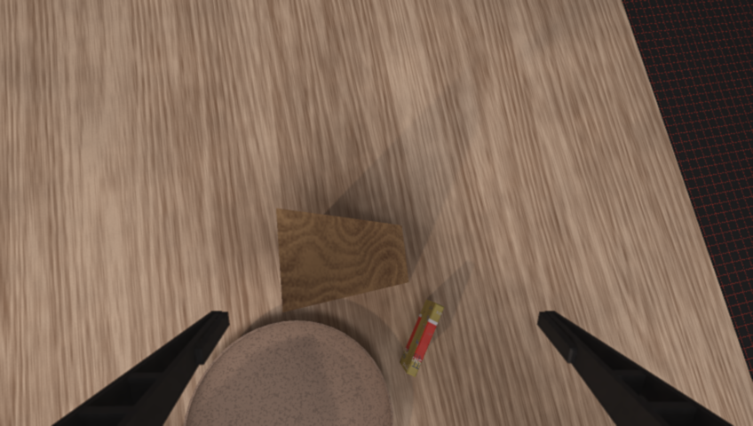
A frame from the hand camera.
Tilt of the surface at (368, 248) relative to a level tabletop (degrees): 55
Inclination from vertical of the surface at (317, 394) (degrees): 90
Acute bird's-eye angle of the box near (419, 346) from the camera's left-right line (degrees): 65
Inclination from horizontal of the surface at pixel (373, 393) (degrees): 29
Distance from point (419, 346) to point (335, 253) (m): 0.098
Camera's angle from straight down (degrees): 11
